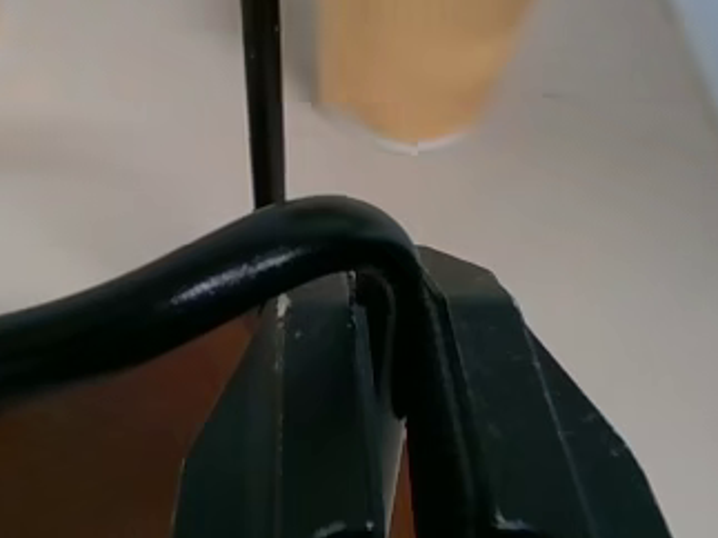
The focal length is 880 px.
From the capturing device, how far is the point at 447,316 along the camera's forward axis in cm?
7.6

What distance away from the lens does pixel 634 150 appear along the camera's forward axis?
0.291 meters

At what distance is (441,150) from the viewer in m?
0.280

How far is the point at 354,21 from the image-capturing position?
0.243 metres

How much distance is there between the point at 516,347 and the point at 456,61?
0.185m

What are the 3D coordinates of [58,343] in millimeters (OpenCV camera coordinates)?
(-20, 5, 59)

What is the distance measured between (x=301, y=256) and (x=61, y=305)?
18 mm

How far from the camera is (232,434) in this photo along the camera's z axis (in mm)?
67

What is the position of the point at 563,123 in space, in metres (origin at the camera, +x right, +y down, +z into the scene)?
(0.067, -0.048, 0.294)

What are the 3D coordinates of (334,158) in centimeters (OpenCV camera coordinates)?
(-0.8, -3.4, 27.1)

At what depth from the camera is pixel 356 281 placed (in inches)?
3.16

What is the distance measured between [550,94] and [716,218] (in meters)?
0.067

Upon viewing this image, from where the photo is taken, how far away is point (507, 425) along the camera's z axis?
67 millimetres

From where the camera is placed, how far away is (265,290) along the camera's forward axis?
0.064 m

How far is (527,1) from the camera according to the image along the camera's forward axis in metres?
0.243

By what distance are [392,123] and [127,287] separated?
0.216 metres
